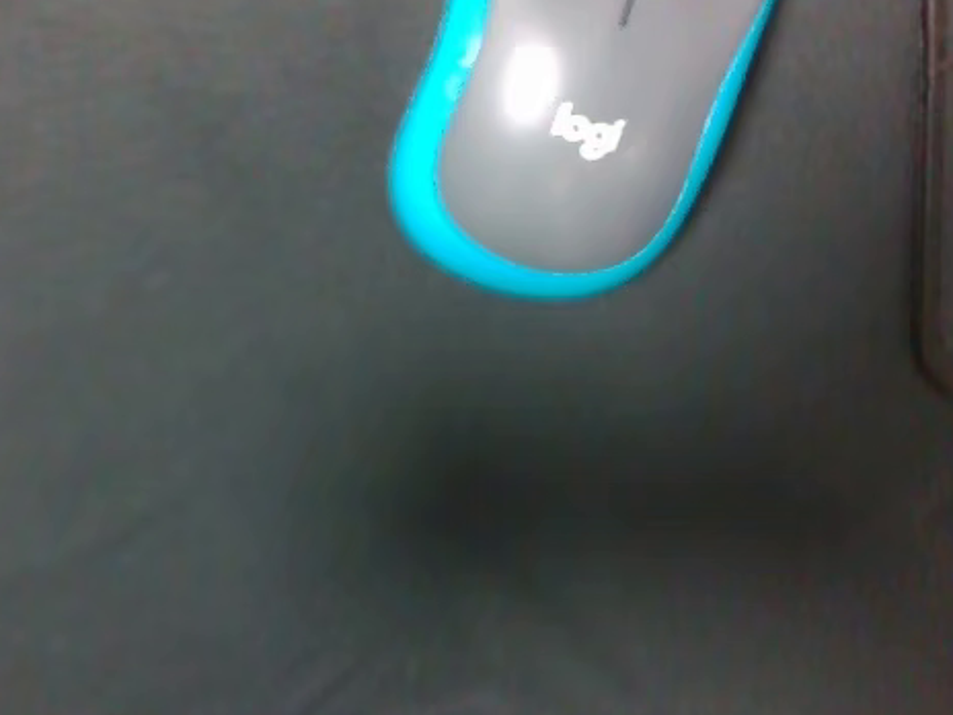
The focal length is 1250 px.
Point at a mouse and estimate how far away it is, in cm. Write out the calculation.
Pixel: (563, 126)
Opposite edges: (433, 42), (727, 127)
Size in the image = √((727 - 433)² + (127 - 42)²) = 306 px
Real size ≈ 5.4 cm
Depth = focal length × real size / size in the image = 1250 × 5.4 / 306 = 22.1 cm
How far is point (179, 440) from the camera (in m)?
0.256
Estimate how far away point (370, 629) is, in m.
0.271
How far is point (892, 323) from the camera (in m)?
0.263
